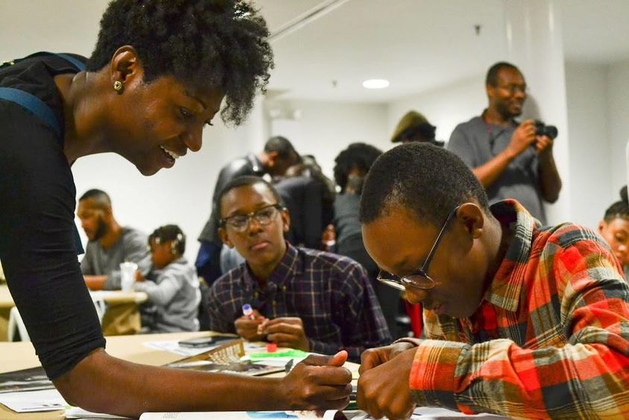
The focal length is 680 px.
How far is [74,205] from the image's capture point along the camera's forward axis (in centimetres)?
114

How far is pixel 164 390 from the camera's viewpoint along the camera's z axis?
3.63 feet

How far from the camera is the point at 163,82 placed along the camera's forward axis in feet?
3.83

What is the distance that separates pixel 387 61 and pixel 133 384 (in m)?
5.20

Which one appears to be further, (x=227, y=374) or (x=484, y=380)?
(x=227, y=374)

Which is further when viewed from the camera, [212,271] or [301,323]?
[212,271]

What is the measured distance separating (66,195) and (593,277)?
838 millimetres

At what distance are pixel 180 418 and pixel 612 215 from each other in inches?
88.0

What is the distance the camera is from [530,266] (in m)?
1.17

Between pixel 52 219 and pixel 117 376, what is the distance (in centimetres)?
27

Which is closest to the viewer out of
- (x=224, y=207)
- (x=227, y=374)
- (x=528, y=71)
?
(x=227, y=374)

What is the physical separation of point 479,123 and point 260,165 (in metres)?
1.72

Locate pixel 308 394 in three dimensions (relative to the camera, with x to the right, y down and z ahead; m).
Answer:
(-0.01, 0.30, 1.11)

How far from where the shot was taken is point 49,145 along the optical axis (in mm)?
1094

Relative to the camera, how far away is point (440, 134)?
5.27 metres

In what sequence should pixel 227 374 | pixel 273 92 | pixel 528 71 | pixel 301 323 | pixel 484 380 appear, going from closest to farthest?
pixel 484 380 → pixel 227 374 → pixel 301 323 → pixel 528 71 → pixel 273 92

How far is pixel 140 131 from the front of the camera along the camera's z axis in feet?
3.89

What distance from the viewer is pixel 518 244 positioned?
3.89 feet

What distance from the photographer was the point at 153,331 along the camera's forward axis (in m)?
3.85

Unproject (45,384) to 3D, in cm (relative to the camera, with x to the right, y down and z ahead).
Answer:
(-57, 37, 146)

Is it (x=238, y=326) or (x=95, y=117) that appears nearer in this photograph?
(x=95, y=117)

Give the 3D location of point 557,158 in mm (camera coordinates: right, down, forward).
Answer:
(1075, -228, 3029)

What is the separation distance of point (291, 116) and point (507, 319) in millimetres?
6632
